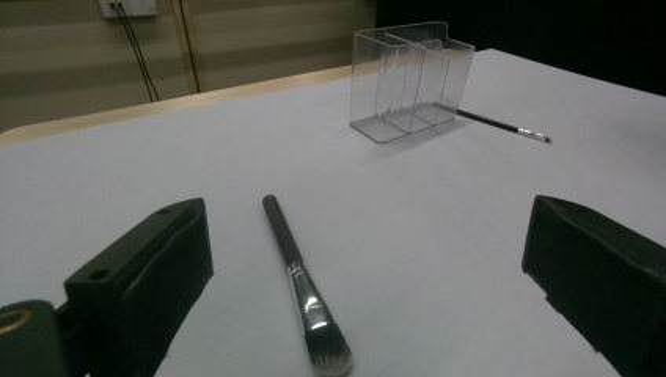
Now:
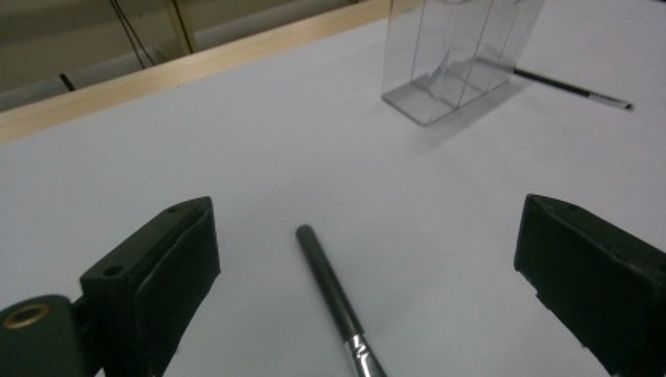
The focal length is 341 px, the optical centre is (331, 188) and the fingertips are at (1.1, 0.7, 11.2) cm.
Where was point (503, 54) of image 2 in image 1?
[443, 93]
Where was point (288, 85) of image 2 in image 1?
[273, 113]
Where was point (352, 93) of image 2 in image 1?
[326, 122]
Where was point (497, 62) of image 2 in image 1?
[442, 103]
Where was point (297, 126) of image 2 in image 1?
[277, 139]
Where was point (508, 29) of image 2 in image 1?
[444, 74]
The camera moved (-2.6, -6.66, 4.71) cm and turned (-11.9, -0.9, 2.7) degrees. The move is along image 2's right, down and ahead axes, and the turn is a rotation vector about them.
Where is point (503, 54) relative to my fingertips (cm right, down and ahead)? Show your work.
In image 1: (443, 93)
Lens distortion: small
Without the rotation = (443, 93) rotated by (11.9, 0.9, -2.7) degrees = (452, 4)
Shift in x = 452 - 503 = -51 px
Pixels from centre = 452 - 331 = 121 px
Depth = (focal length * move right - pixels from centre * move ahead) / shift = (341 * (-2.6) - 121 * 4.71) / (-51) = (-886.6 - 569.91) / (-51) = -1456.51 / (-51) = 28.6 cm
Right of the camera ≈ 14.5 cm
Down from the camera ≈ -11.4 cm
From the fingertips = (right, down, depth) - fingertips = (14.5, -11.4, 28.6) - (1.1, 0.7, 11.2) = (13.4, -12.1, 17.4) cm
Between the fingers? no
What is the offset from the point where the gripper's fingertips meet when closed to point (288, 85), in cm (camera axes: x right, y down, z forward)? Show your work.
In image 1: (273, 113)
Lens distortion: small
Without the rotation = (273, 113) rotated by (11.9, 0.9, -2.7) degrees = (269, 37)
Shift in y = 37 - 85 = -48 px
Pixels from centre = 37 - 188 = -151 px
Depth = (focal length * move down - pixels from centre * move ahead) / shift = (341 * (-6.66) - (-151) * 4.71) / (-48) = (-2271.06 - (-711.21)) / (-48) = -1559.85 / (-48) = 32.5 cm
Right of the camera = (x - centre x) * depth / focal length = (288 - 331) * 32.5 / 341 = -4.1 cm
Down from the camera = (y - centre y) * depth / focal length = (85 - 188) * 32.5 / 341 = -9.8 cm
From the fingertips = (right, down, depth) - fingertips = (-4.1, -9.8, 32.5) - (1.1, 0.7, 11.2) = (-5.2, -10.5, 21.3) cm
Between the fingers? no
